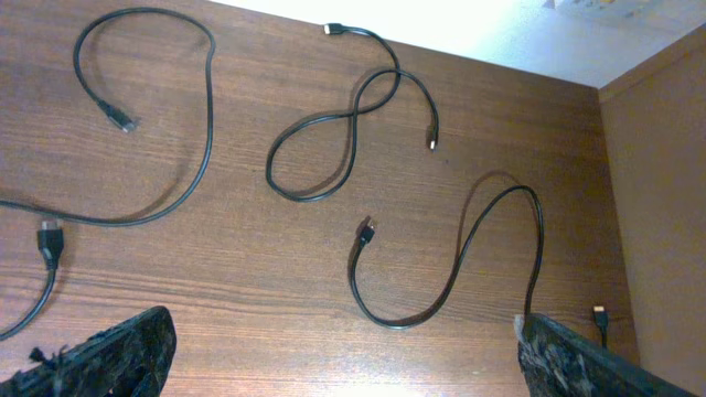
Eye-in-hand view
Prompt: Are the gripper fingertips closer than 29 cm to the plug at (x=50, y=235)? (Y/N)
Response: N.

